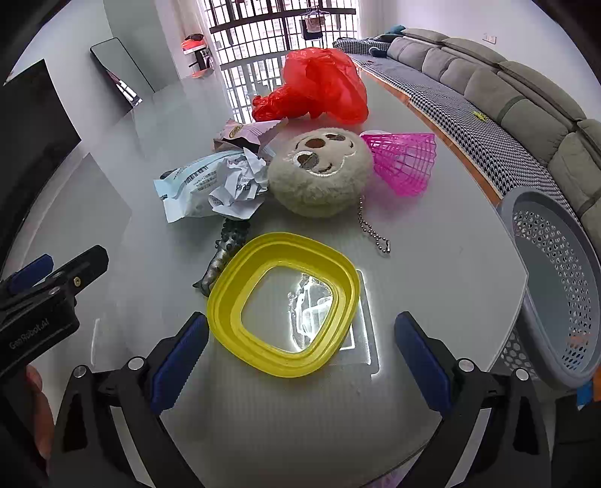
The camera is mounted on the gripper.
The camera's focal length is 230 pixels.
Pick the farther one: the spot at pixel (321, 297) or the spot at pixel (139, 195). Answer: the spot at pixel (139, 195)
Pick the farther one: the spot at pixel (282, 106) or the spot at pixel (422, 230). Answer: the spot at pixel (282, 106)
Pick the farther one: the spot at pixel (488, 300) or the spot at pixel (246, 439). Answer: the spot at pixel (488, 300)
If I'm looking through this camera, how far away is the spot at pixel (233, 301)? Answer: 12.7 centimetres
